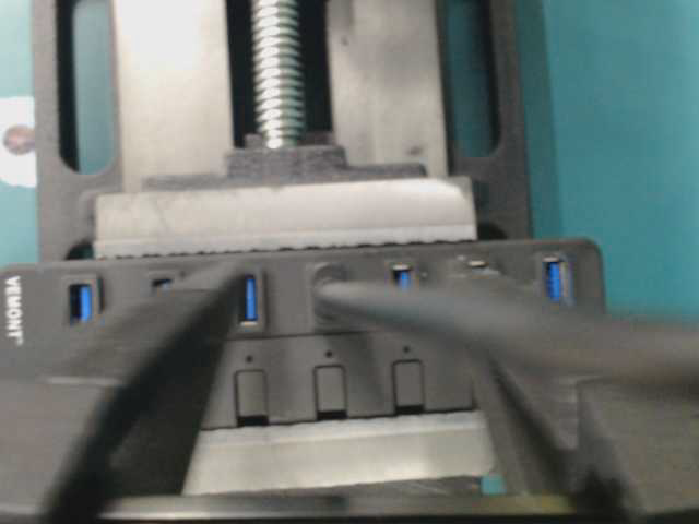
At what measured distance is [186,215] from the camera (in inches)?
7.34

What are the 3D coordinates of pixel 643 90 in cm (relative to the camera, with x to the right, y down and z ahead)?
(10.8, -6.5, 25.5)

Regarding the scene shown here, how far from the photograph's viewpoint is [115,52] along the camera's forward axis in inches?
8.41

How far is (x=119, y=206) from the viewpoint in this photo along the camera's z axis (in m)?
0.18

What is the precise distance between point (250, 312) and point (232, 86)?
78mm

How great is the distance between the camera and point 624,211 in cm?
25.2

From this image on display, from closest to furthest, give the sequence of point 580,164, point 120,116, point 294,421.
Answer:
point 294,421, point 120,116, point 580,164

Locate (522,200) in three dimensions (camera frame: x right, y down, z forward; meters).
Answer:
(0.059, -0.023, 0.238)

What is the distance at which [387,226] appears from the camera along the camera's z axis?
191mm

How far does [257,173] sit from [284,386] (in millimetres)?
58

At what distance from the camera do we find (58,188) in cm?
22.8

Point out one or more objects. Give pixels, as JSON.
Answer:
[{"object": "hub", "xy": [67, 338]}, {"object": "USB", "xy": [327, 282]}]

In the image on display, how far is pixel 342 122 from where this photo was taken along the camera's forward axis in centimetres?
21.6

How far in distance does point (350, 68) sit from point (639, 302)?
0.13 meters

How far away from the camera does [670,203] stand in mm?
254

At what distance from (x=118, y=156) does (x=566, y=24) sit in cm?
16.3

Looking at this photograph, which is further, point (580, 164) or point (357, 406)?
point (580, 164)

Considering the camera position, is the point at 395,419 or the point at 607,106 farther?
the point at 607,106
